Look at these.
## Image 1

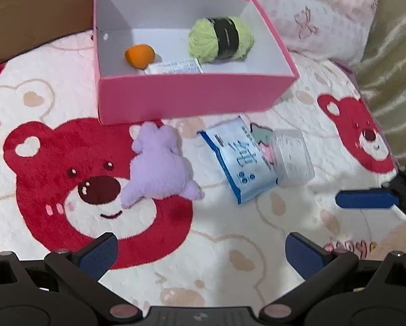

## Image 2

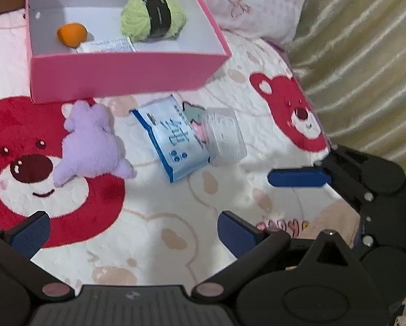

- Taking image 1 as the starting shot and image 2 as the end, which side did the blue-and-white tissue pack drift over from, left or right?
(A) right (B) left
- (A) right
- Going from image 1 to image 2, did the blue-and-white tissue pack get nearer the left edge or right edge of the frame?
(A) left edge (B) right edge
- (A) left edge
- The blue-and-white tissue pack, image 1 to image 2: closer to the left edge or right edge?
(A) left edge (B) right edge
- (A) left edge
